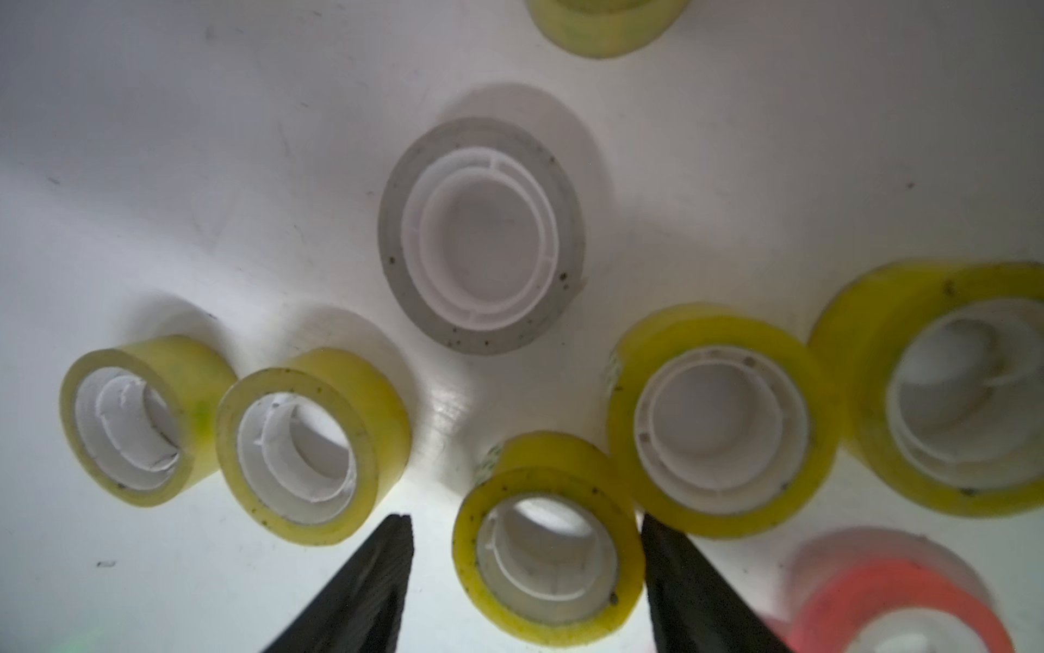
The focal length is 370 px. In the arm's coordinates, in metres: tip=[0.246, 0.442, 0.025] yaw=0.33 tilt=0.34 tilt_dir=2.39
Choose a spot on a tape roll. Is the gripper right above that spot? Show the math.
Tape roll: at (548, 559)
Spot straight below the gripper: (528, 503)
Gap right in the image ≈ 0.007 m
Gap up in the image ≈ -0.015 m
Image right, in the arm's axes = (cos(yaw), sin(yaw)) = (cos(0.33), sin(0.33)) = (0.946, 0.324)
Image up, in the arm's axes = (-sin(yaw), cos(yaw)) = (-0.324, 0.946)
Move = gap right × image right + gap up × image up = 0.007 × (0.946, 0.324) + (-0.015) × (-0.324, 0.946) = (0.011, -0.012) m
Goal = tip + move = (0.246, 0.442) + (0.011, -0.012) = (0.257, 0.430) m
Distance to move = √(0.011² + (-0.012)²) = 0.016 m
Lined up (within 0.02 m)? 0.016 < 0.02, so yes
